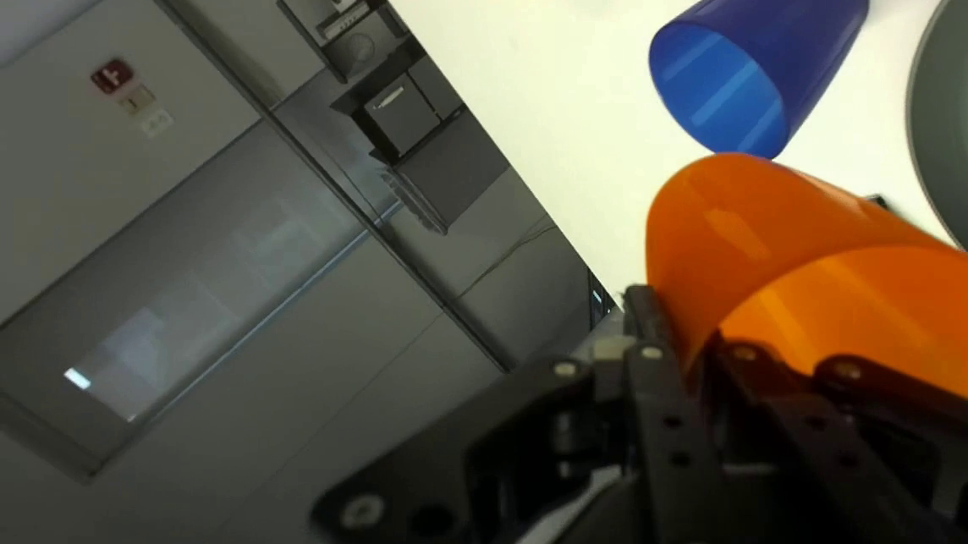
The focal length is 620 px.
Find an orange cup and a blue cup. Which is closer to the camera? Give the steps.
Orange cup: at (788, 265), depth ~ 12.5 cm
Blue cup: at (750, 53), depth ~ 24.8 cm
Comparison: 12.5 < 24.8
Closer: orange cup
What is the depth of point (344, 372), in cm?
251.2
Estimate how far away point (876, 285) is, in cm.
17.8
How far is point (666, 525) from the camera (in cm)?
7.4
